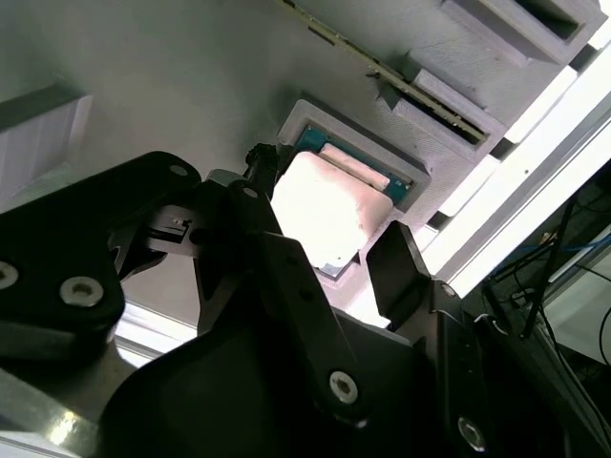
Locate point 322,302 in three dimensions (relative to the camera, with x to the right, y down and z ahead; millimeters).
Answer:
(4, 17, 84)

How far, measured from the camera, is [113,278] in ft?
0.23

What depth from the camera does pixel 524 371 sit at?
0.10m

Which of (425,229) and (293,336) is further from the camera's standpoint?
(425,229)

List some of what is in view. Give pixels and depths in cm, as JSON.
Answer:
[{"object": "cpu", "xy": [334, 206], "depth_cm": 14.5}]

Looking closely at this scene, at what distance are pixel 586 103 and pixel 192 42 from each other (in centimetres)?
14.8

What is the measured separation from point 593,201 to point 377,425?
1.28 metres

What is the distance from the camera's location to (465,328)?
4.00 inches

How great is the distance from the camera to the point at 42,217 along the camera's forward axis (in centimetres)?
7.4

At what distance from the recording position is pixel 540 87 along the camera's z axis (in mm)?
134

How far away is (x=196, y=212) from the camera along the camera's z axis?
107 mm

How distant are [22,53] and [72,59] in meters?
0.02

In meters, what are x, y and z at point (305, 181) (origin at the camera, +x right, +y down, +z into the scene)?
(0.000, -0.016, 0.140)

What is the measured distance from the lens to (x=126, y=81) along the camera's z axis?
0.454 ft

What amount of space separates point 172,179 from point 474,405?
0.09m

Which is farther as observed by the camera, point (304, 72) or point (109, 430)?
point (304, 72)

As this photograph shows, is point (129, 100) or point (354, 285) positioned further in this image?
point (354, 285)

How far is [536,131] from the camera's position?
14.9 centimetres
